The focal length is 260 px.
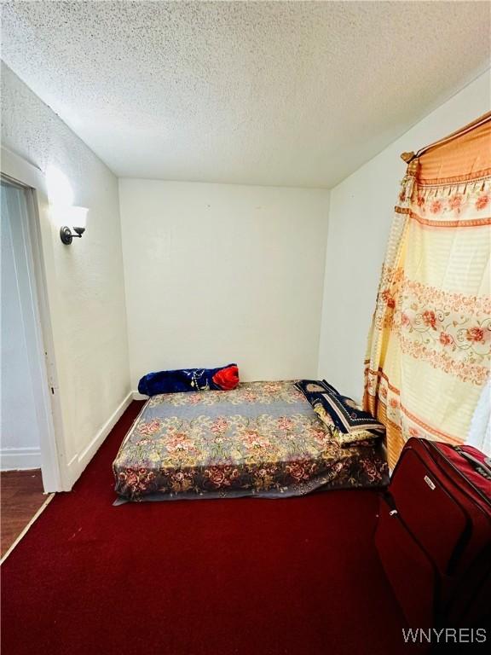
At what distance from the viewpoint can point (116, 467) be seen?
5.44ft

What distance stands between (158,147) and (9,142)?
39.1 inches

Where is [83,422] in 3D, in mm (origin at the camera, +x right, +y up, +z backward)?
(-1240, -730, -1968)

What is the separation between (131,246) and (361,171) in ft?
7.74

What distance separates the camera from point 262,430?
206cm

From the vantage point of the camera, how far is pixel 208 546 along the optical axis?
4.65 feet

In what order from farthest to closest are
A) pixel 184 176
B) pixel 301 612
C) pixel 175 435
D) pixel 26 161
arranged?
pixel 184 176, pixel 175 435, pixel 26 161, pixel 301 612

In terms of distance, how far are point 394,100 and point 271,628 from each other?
2.62m

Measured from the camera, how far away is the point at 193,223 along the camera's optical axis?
2.80m

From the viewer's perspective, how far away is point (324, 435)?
1957 millimetres

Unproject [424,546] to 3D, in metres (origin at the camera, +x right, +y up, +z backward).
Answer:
(0.71, -0.87, -1.01)

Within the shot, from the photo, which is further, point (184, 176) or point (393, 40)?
point (184, 176)

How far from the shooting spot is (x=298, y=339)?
320cm

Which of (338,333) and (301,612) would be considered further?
(338,333)

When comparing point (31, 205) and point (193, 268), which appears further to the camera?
point (193, 268)

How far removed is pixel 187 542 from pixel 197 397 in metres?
1.29

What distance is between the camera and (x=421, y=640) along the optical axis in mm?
992

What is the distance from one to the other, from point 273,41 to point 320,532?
2.45 meters

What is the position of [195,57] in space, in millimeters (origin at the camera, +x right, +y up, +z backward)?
(-222, 1200, -1141)

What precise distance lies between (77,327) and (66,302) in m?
0.22

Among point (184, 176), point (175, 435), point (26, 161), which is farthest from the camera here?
point (184, 176)

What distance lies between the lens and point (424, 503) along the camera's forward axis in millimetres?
1048

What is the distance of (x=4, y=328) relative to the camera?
1.79 m
